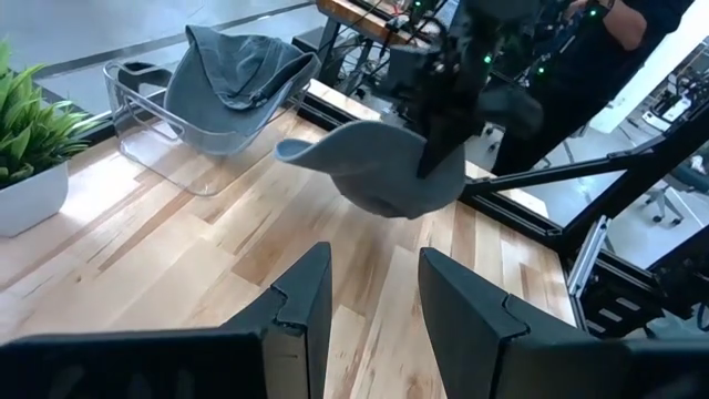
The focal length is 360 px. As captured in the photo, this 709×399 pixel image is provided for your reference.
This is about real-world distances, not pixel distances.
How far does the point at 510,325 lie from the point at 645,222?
4.11 m

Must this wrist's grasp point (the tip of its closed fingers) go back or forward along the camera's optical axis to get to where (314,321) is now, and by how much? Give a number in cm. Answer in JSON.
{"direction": "back", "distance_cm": 4.1}

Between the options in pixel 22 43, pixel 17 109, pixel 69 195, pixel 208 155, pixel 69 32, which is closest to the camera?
pixel 17 109

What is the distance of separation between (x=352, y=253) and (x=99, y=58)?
7.865 ft

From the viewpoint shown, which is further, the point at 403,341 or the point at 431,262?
the point at 403,341

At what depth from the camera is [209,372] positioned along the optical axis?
0.116 ft

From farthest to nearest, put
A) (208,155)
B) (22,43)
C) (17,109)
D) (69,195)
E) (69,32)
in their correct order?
(69,32) → (22,43) → (208,155) → (69,195) → (17,109)

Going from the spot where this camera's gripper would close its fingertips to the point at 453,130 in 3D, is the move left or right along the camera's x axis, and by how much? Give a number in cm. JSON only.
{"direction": "right", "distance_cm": 9.1}

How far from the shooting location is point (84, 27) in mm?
2262

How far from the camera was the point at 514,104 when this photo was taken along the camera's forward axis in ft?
1.06

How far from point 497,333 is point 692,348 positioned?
0.03 meters

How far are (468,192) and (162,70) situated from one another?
57.6cm

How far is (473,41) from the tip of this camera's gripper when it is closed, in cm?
31.1

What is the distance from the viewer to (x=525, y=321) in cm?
6.4

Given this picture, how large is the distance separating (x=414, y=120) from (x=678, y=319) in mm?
740

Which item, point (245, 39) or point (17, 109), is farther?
point (245, 39)

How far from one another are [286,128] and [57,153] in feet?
1.25

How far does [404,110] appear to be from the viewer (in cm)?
41.1

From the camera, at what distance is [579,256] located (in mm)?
665

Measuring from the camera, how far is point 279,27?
11.875 ft

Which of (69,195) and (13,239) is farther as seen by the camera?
(69,195)

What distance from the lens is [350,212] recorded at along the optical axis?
55.3cm

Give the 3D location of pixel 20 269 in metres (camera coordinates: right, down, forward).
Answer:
(-0.300, 0.060, 0.316)

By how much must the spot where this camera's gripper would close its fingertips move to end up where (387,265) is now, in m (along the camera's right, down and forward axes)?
(0.031, 0.068, 0.391)

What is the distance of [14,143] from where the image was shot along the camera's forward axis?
0.28m

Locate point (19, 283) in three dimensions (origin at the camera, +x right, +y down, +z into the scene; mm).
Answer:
(-293, 70, 308)

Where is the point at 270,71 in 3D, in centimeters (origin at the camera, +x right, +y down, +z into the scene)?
(-13.0, -19.7, 53.5)
